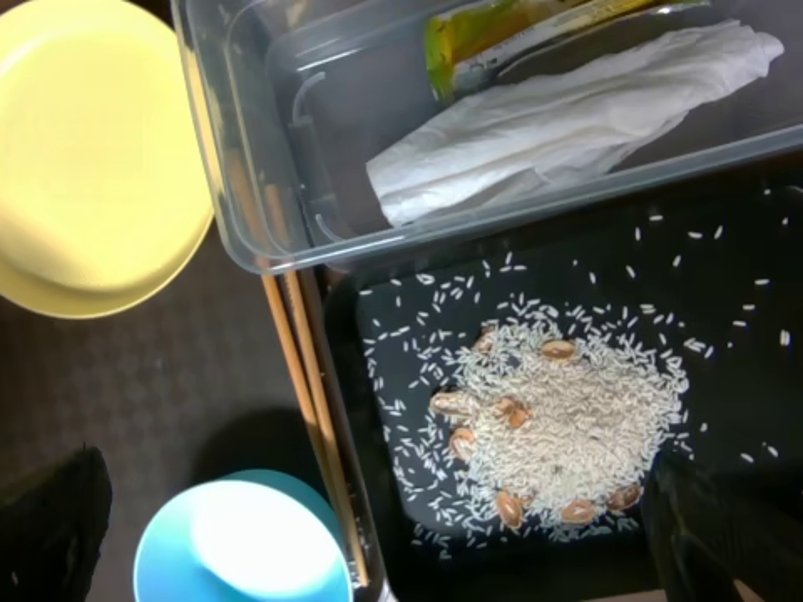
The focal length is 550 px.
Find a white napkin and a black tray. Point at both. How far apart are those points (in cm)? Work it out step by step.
White napkin: pixel (532, 136), depth ≈ 26.7 cm
Black tray: pixel (767, 398), depth ≈ 28.4 cm
Gap across the image ≈ 18.6 cm
Depth gap = 28.4 - 26.7 = 1.7 cm
Total distance = √(gap across the image² + depth gap²) = √(18.6² + 1.7²) = 18.7 cm
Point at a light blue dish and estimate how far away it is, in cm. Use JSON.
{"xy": [243, 537], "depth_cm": 32.9}
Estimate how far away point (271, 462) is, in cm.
32.6
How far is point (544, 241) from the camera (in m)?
0.296
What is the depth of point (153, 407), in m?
0.335
